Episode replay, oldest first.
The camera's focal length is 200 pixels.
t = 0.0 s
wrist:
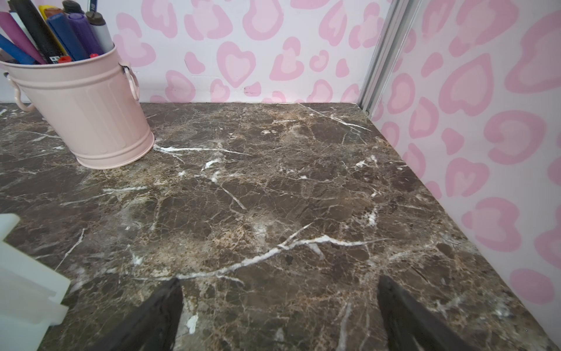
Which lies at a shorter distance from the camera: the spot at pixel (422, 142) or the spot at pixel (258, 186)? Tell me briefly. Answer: Should be the spot at pixel (258, 186).
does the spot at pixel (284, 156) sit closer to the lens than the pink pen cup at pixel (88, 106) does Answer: Nope
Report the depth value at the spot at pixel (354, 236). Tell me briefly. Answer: Close to 21.5 cm.
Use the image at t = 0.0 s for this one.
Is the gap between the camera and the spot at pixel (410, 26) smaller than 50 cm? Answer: Yep
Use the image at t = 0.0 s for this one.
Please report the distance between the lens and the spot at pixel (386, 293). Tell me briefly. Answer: 8.4 cm from the camera.
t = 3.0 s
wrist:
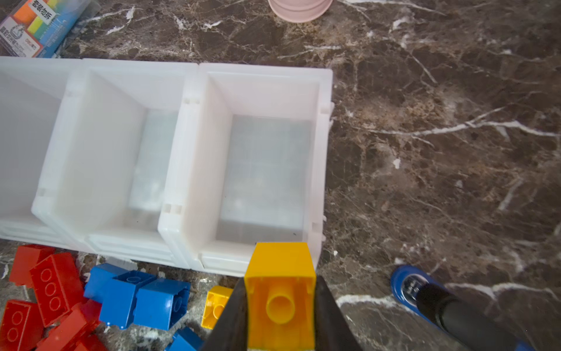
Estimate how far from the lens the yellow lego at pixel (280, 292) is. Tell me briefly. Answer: It's 7.7 cm away.
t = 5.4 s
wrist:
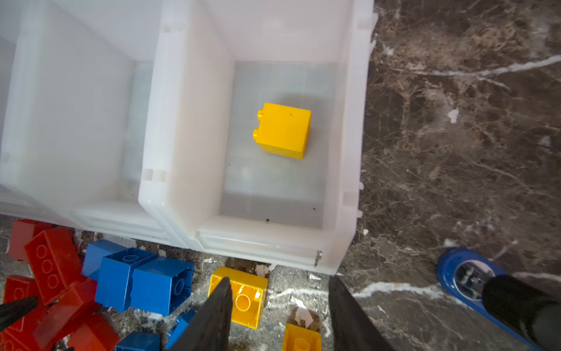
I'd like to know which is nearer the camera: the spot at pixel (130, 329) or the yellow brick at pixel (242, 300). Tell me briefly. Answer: The yellow brick at pixel (242, 300) is nearer.
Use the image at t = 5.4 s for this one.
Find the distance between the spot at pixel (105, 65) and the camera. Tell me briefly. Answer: That's 18.3 cm.
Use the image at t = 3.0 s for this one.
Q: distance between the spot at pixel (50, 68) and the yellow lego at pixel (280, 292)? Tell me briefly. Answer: That's roughly 29.2 cm.
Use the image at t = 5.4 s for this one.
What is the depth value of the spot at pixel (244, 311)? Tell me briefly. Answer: Close to 16.7 cm.
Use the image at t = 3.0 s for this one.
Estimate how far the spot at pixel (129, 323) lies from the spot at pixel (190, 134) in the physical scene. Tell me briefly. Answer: approx 19.3 cm
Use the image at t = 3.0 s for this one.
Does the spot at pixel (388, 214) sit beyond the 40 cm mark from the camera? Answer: Nope
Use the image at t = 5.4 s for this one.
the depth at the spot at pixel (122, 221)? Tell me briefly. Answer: The camera is 16.5 cm from the spot at pixel (122, 221).
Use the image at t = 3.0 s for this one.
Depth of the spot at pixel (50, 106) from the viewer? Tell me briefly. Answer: Around 25.0 cm.
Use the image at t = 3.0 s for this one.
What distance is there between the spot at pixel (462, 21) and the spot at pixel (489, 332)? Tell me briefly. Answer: My estimate is 31.6 cm.
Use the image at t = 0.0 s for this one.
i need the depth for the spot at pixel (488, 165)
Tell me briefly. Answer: 25.6 cm.
